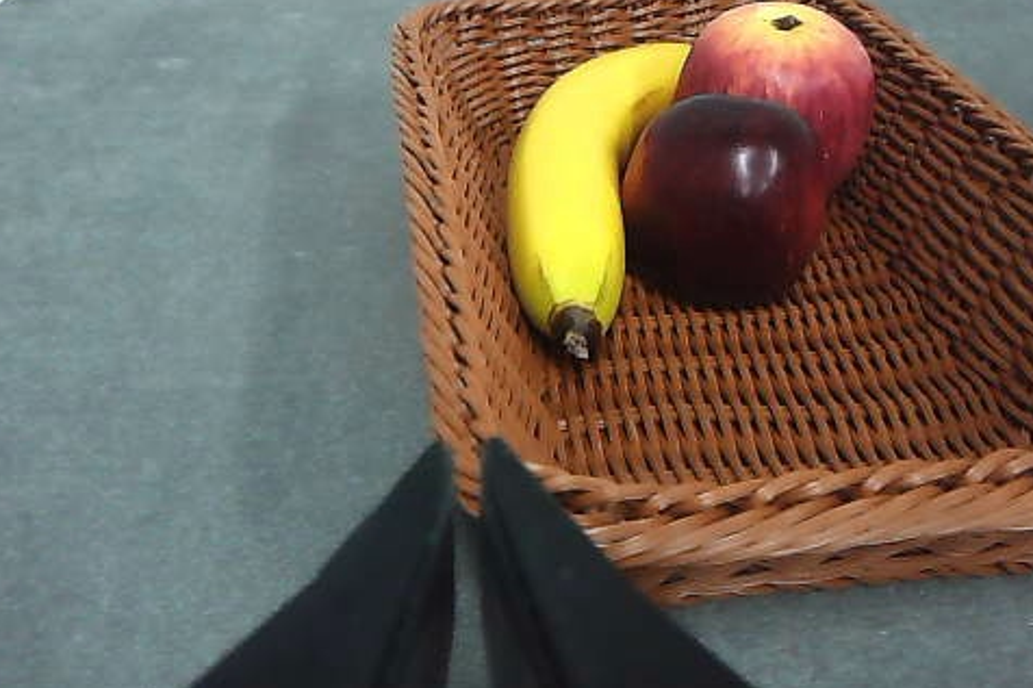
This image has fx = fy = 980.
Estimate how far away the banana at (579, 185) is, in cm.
33.8
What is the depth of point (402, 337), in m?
0.335
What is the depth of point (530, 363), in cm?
29.1
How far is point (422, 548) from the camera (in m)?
0.094
